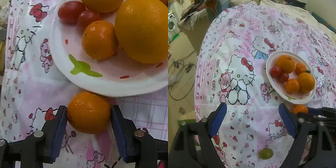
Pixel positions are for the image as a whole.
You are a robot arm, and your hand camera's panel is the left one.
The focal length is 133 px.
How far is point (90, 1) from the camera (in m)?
0.142
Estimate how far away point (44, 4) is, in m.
0.217
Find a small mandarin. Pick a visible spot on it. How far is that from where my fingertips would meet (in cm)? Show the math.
Where the fingertips would meet: at (89, 112), depth ≈ 12.9 cm
Small mandarin: at (89, 112), depth ≈ 10.8 cm
Ahead = object depth − fingertip depth = 10.8 − 12.9 = -2.1 cm
Right of the fingertips ≈ 0.0 cm
Down from the fingertips ≈ -0.6 cm
Straight-line distance = √(ahead² + right² + down²) = √((-2.1)² + 0.0² + (-0.6)²) = 2.2 cm
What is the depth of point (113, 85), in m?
0.121
